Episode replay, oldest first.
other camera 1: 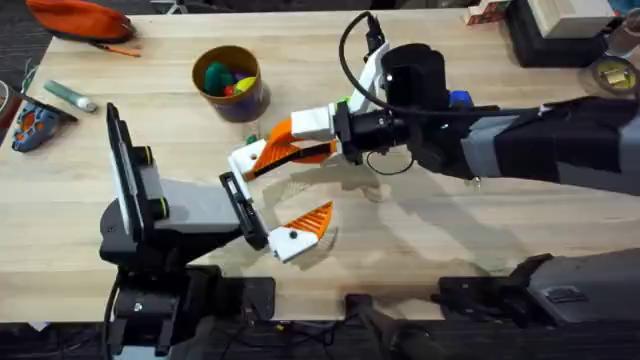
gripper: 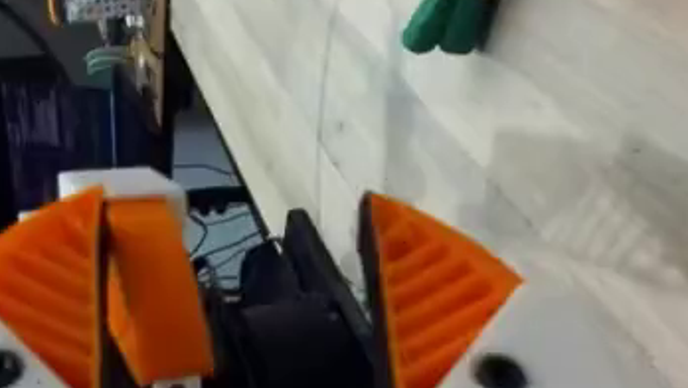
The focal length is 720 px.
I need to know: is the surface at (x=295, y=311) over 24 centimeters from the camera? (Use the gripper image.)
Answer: Yes.
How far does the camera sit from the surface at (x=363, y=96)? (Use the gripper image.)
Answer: Estimated at 41.1 centimeters.
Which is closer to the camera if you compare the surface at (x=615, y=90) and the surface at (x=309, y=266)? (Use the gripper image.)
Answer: The surface at (x=615, y=90) is closer to the camera.
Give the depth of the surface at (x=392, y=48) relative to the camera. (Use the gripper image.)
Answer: 37.5 centimeters from the camera.
